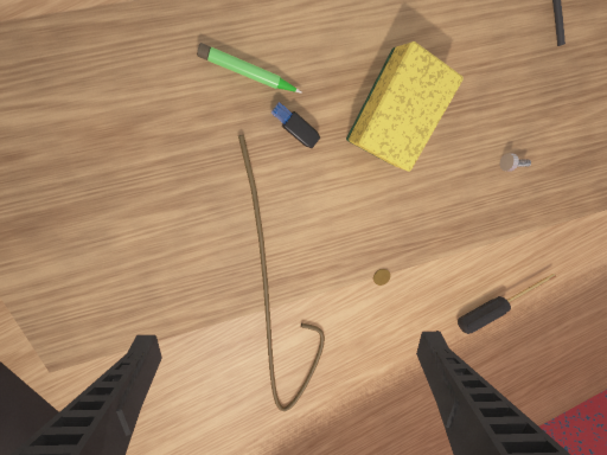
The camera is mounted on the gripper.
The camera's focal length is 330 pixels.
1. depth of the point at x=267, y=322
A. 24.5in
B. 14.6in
B.
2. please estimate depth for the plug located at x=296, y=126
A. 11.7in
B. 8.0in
A.
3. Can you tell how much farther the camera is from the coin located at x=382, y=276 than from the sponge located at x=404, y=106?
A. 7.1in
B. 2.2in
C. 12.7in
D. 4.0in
D.
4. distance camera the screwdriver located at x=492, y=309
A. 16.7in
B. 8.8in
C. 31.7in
A.
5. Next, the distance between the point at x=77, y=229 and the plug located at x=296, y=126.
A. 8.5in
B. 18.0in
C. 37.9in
A.
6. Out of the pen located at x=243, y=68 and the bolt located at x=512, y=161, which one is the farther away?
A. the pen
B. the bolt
B.
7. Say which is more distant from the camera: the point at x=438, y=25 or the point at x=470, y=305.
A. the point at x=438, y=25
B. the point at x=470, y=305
B.
